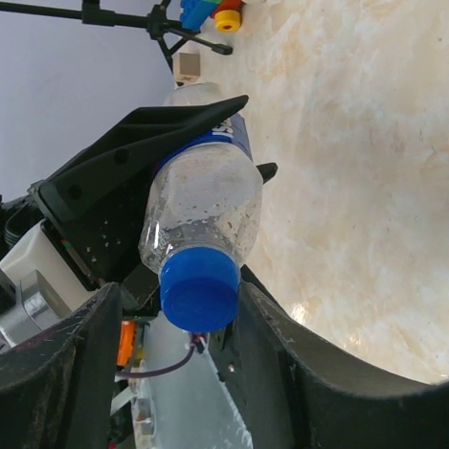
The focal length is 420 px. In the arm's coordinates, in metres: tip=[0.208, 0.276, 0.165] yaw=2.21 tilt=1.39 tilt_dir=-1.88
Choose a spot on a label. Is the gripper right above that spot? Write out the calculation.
Label: at (228, 133)
Going straight down, the gripper lands at: (179, 289)
Error right in the picture ≈ -0.063 m (as if seen from straight overhead; perspective puts the point's pixel right of the landing spot)
Error up in the picture ≈ 0.080 m
Picture right, in the arm's axes = (cos(yaw), sin(yaw)) = (cos(2.21), sin(2.21)) = (-0.597, 0.803)
Picture up, in the arm's axes = (-sin(yaw), cos(yaw)) = (-0.803, -0.597)
Move = error right * picture right + error up * picture up = -0.063 * (-0.597, 0.803) + 0.080 * (-0.803, -0.597) = (-0.027, -0.098) m
Goal = tip + move = (0.208, 0.276) + (-0.027, -0.098) = (0.181, 0.178) m
Length of the move = sqrt((-0.027)^2 + (-0.098)^2) = 0.102 m
Lined up (within 0.02 m)? 0.102 >= 0.02, so no
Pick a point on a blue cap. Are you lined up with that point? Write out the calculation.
Blue cap: at (200, 280)
Going straight down, the gripper lands at: (179, 289)
Error right in the picture ≈ 0.007 m
Error up in the picture ≈ 0.004 m
Picture right, in the arm's axes = (cos(yaw), sin(yaw)) = (cos(2.21), sin(2.21)) = (-0.597, 0.803)
Picture up, in the arm's axes = (-sin(yaw), cos(yaw)) = (-0.803, -0.597)
Move = error right * picture right + error up * picture up = 0.007 * (-0.597, 0.803) + 0.004 * (-0.803, -0.597) = (-0.007, 0.003) m
Goal = tip + move = (0.208, 0.276) + (-0.007, 0.003) = (0.201, 0.279) m
Length of the move = sqrt((-0.007)^2 + 0.003^2) = 0.008 m
Lined up (within 0.02 m)? 0.008 < 0.02, so yes
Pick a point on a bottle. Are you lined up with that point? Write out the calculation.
Bottle: at (203, 211)
Going straight down, the gripper lands at: (179, 289)
Error right in the picture ≈ -0.023 m (as if seen from straight overhead; perspective puts the point's pixel right of the landing spot)
Error up in the picture ≈ 0.032 m
Picture right, in the arm's axes = (cos(yaw), sin(yaw)) = (cos(2.21), sin(2.21)) = (-0.597, 0.803)
Picture up, in the arm's axes = (-sin(yaw), cos(yaw)) = (-0.803, -0.597)
Move = error right * picture right + error up * picture up = -0.023 * (-0.597, 0.803) + 0.032 * (-0.803, -0.597) = (-0.012, -0.038) m
Goal = tip + move = (0.208, 0.276) + (-0.012, -0.038) = (0.196, 0.238) m
Length of the move = sqrt((-0.012)^2 + (-0.038)^2) = 0.040 m
Lined up (within 0.02 m)? 0.040 >= 0.02, so no
